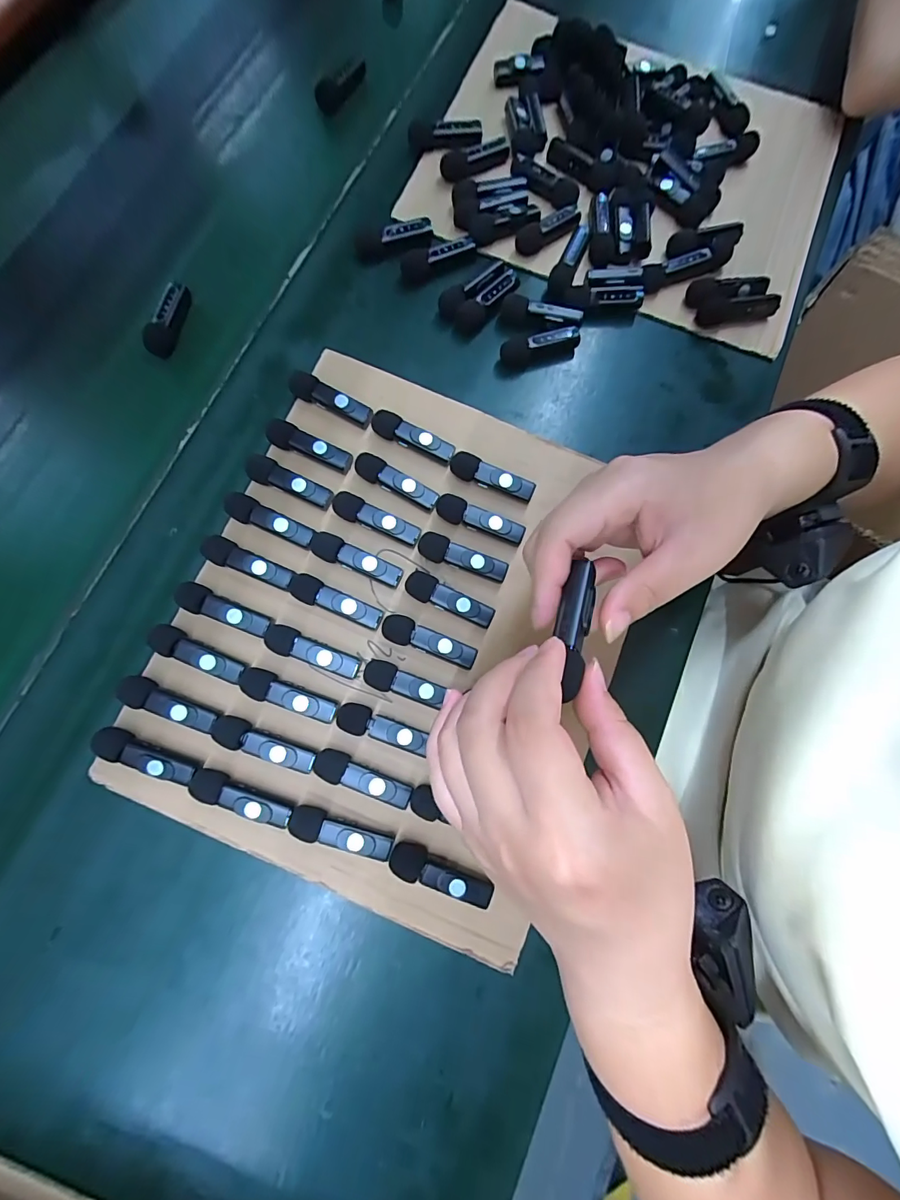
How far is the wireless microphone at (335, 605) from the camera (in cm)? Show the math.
Edges: (291, 580), (380, 624)
Real span across the line of sight: about 6.8 cm
Span in the image = sqrt((380 - 291)^2 + (624 - 580)^2) = 99 px
Focal length: about 440 px
Depth = focal length * real span / span in the image = 440 * 6.8 / 99 = 30.2 cm
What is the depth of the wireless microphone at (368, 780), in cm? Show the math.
Edges: (314, 760), (410, 798)
Real span across the line of sight: about 6.6 cm
Span in the image = sqrt((410 - 314)^2 + (798 - 760)^2) = 103 px
Depth = focal length * real span / span in the image = 440 * 6.6 / 103 = 28.2 cm
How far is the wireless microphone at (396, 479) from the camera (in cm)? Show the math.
Edges: (355, 460), (437, 501)
Real span across the line of sight: about 6.7 cm
Span in the image = sqrt((437 - 355)^2 + (501 - 460)^2) = 92 px
Depth = focal length * real span / span in the image = 440 * 6.7 / 92 = 32.0 cm
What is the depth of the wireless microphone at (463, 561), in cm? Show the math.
Edges: (418, 541), (506, 573)
Real span across the line of sight: about 6.7 cm
Span in the image = sqrt((506 - 418)^2 + (573 - 541)^2) = 94 px
Depth = focal length * real span / span in the image = 440 * 6.7 / 94 = 31.4 cm
